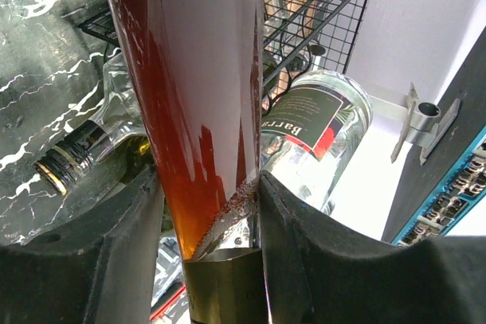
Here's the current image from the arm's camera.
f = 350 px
Q1. In the direction the gripper is pointing, how far off is the wine bottle at pixel [315, 124]? A rough figure will do.
A1. About 0.11 m.

Q2. For the next grasp on the wine bottle at pixel [315, 124], shift left or shift right?
A2. Right.

